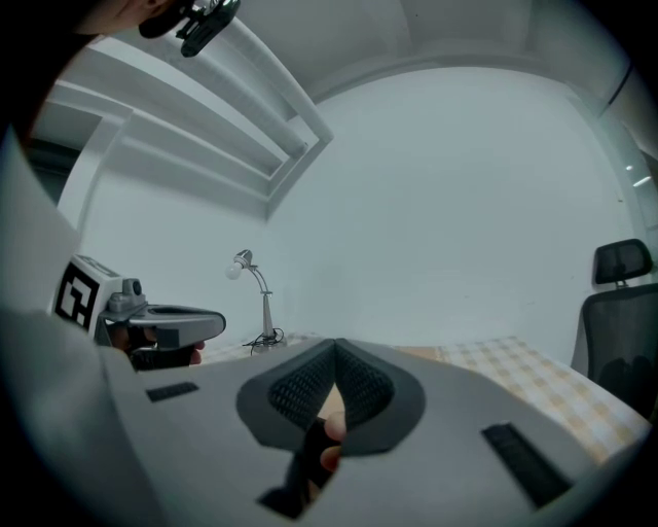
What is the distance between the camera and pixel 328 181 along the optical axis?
2.529 ft

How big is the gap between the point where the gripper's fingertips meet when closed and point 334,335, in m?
0.635

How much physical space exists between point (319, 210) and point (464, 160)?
0.726m

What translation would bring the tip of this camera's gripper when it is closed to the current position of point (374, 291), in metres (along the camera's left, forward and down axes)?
(-0.175, 0.506, 0.067)

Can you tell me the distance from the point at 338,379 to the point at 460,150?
88.7 centimetres

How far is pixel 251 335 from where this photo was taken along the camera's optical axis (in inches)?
29.90

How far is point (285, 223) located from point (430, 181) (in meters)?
0.778

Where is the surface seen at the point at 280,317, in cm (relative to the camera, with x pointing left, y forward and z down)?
(30.8, 83.7, 31.8)

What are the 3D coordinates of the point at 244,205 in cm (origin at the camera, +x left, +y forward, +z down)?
(54.8, 83.9, -35.0)

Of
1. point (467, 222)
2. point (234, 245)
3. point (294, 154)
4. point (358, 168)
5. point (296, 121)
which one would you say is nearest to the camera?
point (467, 222)

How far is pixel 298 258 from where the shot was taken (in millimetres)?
810

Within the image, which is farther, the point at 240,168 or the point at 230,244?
the point at 240,168

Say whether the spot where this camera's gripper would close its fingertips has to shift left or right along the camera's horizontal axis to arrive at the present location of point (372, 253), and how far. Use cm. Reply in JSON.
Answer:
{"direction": "right", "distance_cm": 17.0}

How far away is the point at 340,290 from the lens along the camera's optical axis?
681 millimetres

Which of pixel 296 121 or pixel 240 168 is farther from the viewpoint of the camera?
pixel 296 121

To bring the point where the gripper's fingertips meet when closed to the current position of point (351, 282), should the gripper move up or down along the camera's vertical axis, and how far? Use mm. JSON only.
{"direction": "down", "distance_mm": 35}

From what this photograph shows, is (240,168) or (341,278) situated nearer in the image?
(341,278)

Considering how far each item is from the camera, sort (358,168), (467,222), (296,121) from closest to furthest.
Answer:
(467,222) → (358,168) → (296,121)

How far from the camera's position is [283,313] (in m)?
0.827

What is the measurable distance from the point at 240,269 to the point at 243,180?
717 millimetres

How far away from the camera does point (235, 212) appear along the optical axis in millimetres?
786

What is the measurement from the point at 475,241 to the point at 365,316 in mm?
524

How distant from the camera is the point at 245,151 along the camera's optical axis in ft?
2.671

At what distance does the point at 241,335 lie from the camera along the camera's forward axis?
2.323 ft

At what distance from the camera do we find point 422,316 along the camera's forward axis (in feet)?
1.703

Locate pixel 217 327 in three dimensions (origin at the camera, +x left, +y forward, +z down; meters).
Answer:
(0.137, 0.150, 0.077)

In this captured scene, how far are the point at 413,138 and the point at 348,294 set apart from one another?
811 millimetres
